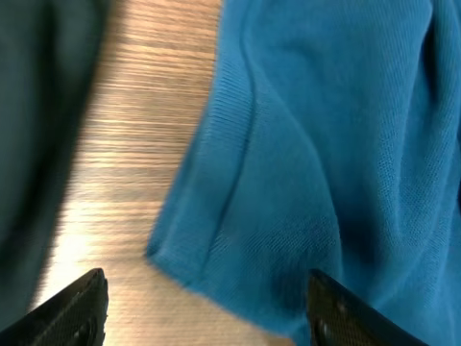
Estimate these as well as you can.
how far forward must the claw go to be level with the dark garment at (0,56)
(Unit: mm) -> Measured along the approach axis, the fingertips are short of the dark garment at (0,56) by 33 mm.
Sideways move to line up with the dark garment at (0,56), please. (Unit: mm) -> To be in line with the dark garment at (0,56), the fingertips should slide 65 mm to the left.
